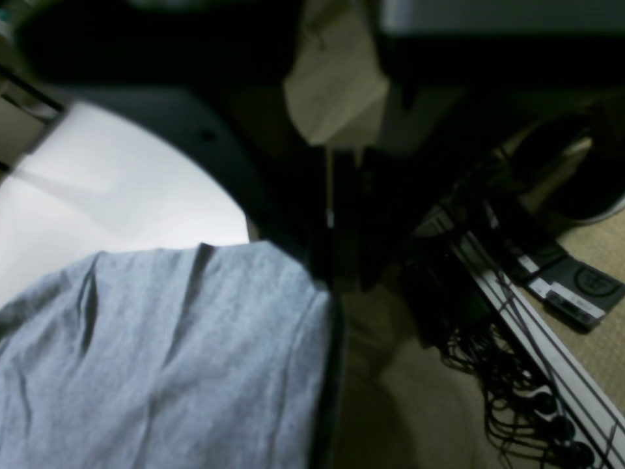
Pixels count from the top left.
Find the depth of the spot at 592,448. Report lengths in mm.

538 millimeters.

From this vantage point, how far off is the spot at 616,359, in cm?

60.1 centimeters.

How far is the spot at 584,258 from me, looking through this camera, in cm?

70.5 centimeters.

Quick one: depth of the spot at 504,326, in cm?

71.2 centimeters.

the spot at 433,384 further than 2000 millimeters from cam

No.

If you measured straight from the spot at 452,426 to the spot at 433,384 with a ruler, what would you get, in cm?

8.4 centimeters.

